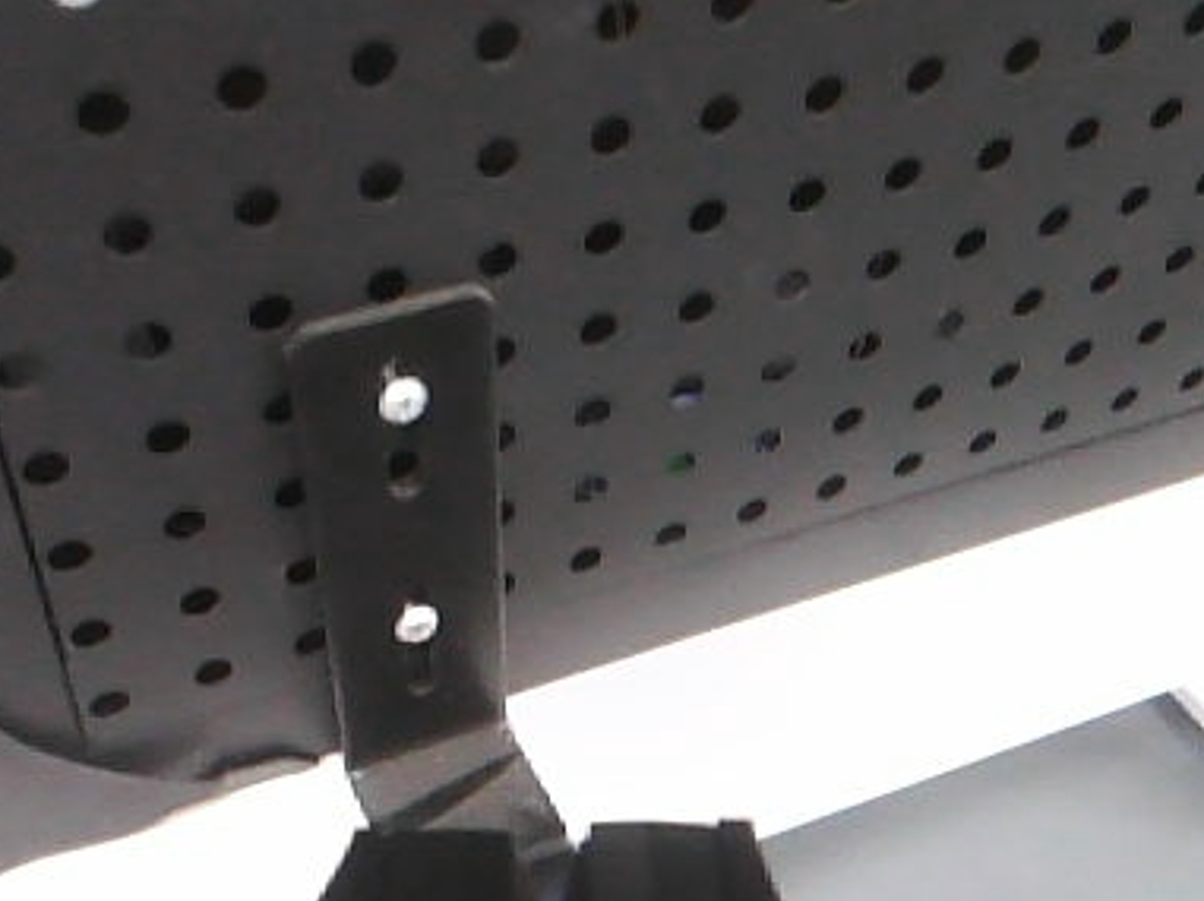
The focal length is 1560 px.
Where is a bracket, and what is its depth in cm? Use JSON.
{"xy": [390, 384], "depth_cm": 21.6}
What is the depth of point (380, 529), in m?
0.234
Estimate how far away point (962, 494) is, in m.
0.296
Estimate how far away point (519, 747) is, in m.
0.273
